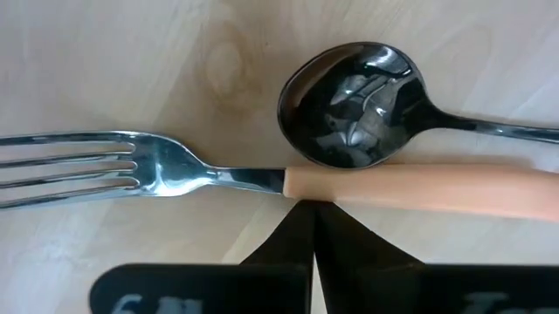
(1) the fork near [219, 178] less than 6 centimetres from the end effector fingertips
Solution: Yep.
